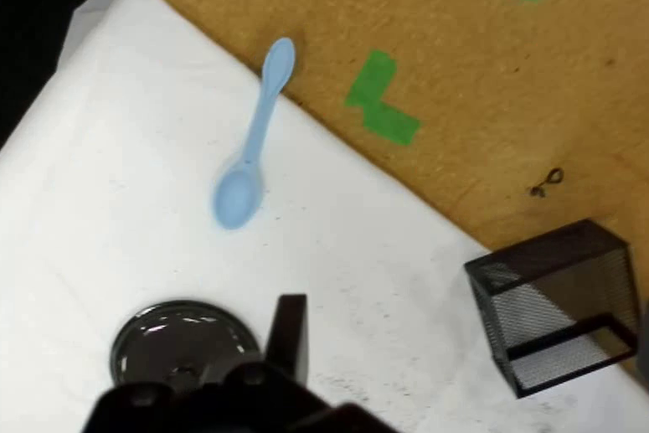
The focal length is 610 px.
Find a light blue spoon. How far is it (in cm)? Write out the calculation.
Position in the image: (239, 191)
Edges: (225, 228), (294, 48)
Size in the image = √((294 - 225)² + (228 - 48)²) = 193 px
Actual size ≈ 14.3 cm
Distance = focal length · actual size / size in the image = 610 · 14.3 / 193 = 45.2 cm
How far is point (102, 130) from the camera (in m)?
0.43
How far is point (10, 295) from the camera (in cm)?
47.1
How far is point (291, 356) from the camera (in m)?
0.13
